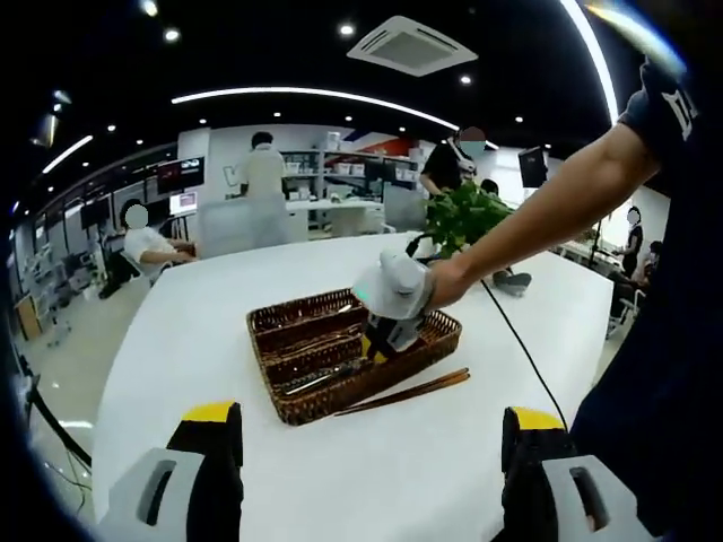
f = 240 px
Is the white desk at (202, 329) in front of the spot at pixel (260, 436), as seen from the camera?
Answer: No
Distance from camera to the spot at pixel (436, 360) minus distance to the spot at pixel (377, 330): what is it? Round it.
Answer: 5 cm
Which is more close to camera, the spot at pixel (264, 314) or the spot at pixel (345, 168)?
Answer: The spot at pixel (264, 314)
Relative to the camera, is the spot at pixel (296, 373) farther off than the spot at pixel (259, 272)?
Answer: No
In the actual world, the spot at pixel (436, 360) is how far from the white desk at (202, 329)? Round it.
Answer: 50 cm
